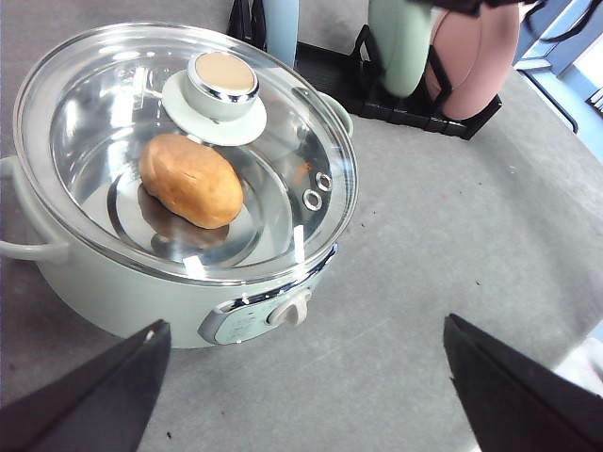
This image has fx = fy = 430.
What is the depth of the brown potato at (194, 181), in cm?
33.9
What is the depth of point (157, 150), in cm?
34.2
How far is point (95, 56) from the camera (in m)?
0.323
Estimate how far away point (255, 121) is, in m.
0.302
